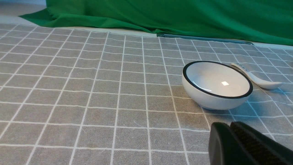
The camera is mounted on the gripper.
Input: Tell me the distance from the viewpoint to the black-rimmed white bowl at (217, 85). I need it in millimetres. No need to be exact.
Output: Depth: 375 mm.
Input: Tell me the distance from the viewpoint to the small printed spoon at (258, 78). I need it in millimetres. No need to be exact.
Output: Depth: 449 mm.
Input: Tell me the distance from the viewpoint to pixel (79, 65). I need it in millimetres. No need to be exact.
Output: Depth: 423 mm.
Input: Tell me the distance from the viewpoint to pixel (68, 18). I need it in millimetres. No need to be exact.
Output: Depth: 560 mm.
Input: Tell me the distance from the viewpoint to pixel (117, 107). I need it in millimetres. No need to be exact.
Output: Depth: 334 mm.
